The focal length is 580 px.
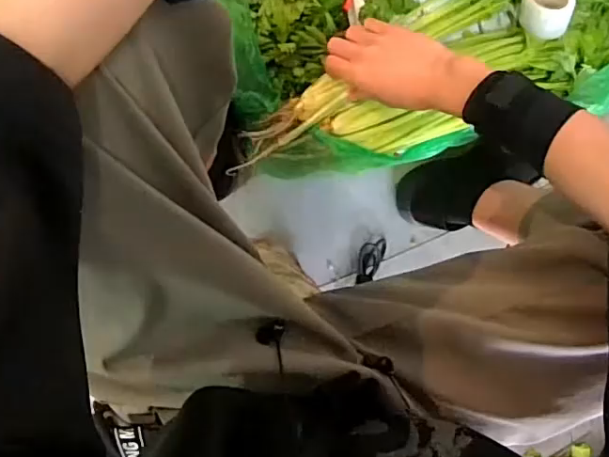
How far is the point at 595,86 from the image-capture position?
0.642 metres

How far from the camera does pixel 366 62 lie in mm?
547

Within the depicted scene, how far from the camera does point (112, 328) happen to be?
0.347 metres

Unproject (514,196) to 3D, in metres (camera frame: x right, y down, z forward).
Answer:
(0.247, -0.031, 0.649)

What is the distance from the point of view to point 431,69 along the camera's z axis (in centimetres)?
50.5

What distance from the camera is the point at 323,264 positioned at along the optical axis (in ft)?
2.864

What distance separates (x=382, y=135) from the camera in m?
0.641

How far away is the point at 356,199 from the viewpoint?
84.1 centimetres

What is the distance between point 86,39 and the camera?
0.589 ft

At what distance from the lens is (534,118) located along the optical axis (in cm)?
42.3
